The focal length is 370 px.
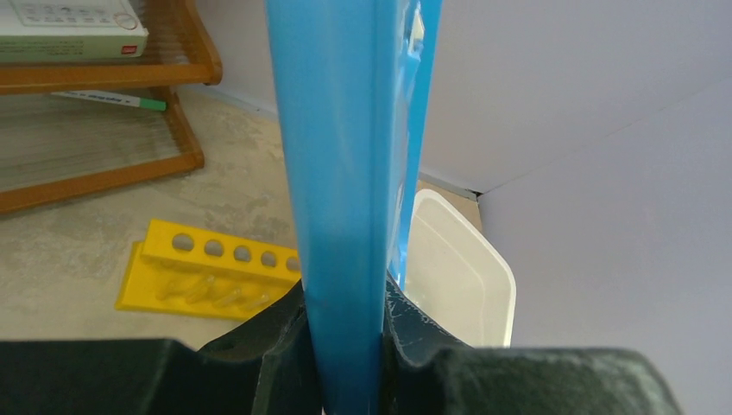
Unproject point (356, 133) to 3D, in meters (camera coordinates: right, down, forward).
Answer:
(-0.002, -0.013, 0.062)

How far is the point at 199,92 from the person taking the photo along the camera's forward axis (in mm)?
564

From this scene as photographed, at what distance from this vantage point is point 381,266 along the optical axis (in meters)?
0.079

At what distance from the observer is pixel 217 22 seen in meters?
0.481

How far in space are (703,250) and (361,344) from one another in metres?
0.757

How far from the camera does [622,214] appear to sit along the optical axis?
70.5 cm

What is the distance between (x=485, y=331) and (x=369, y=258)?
1.743 ft

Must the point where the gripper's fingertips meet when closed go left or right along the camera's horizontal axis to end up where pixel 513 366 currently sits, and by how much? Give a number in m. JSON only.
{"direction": "right", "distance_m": 0.020}

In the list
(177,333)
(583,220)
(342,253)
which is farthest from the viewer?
(583,220)

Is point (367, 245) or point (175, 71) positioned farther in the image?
point (175, 71)

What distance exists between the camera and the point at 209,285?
43.9 cm

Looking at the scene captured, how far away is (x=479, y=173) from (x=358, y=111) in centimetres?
86.0

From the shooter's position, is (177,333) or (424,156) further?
(424,156)

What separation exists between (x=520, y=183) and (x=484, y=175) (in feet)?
0.317

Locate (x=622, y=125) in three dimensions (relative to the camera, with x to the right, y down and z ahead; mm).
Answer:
(499, -170, 730)

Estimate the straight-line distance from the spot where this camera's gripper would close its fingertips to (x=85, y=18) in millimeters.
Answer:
340

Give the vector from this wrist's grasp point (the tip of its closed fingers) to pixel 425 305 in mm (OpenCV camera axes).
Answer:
(104, 143, 510)

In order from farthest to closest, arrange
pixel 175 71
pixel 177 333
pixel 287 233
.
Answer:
pixel 287 233, pixel 177 333, pixel 175 71

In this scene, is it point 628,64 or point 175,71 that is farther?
point 628,64

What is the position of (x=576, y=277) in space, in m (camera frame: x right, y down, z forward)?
(0.415, 0.134, 0.747)

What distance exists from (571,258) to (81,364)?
0.857 meters

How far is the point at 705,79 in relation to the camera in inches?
24.57

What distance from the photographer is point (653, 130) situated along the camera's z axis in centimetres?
69.6

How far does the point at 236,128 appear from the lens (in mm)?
581

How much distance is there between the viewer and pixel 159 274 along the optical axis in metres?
0.428

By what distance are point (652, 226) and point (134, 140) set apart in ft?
2.766

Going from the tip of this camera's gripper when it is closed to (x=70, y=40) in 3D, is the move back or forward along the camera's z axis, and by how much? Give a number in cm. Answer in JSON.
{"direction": "forward", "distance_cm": 15.2}
